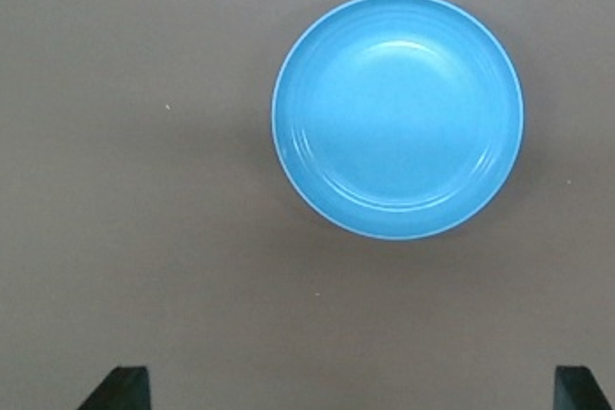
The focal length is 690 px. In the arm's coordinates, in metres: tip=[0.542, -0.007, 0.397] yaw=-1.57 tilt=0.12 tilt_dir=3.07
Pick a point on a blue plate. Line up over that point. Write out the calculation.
Blue plate: at (398, 92)
Spot straight below the gripper: (389, 96)
Gap right in the picture ≈ 0.007 m
Gap up in the picture ≈ 0.002 m
Picture right, in the arm's axes = (cos(yaw), sin(yaw)) = (cos(-1.57), sin(-1.57)) = (0.001, -1.000)
Picture up, in the arm's axes = (-sin(yaw), cos(yaw)) = (1.000, 0.001)
Move = gap right * picture right + gap up * picture up = 0.007 * (0.001, -1.000) + 0.002 * (1.000, 0.001) = (0.002, -0.007) m
Target = tip + move = (0.542, -0.007) + (0.002, -0.007) = (0.544, -0.014) m
Distance to move = sqrt(0.002^2 + (-0.007)^2) = 0.007 m
Lined up before the move (within 0.02 m)? 0.007 < 0.02, so yes
